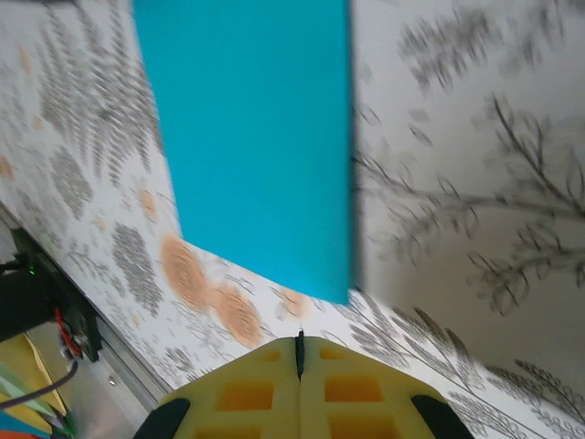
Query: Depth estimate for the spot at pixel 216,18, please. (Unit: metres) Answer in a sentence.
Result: In this image, the depth of the spot at pixel 216,18 is roughly 0.111 m.
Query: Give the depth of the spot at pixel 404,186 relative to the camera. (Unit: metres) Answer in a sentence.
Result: The scene depth at the spot at pixel 404,186 is 0.089 m.
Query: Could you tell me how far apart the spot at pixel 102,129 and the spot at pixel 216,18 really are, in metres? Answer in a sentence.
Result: The straight-line distance between the spot at pixel 102,129 and the spot at pixel 216,18 is 0.115 m.
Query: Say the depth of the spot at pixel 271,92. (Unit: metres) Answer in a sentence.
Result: From the look of it, the spot at pixel 271,92 is 0.106 m from the camera.
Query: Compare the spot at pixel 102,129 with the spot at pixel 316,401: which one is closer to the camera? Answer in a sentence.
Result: Checking the spot at pixel 102,129 against the spot at pixel 316,401, the one with less depth is the spot at pixel 316,401.
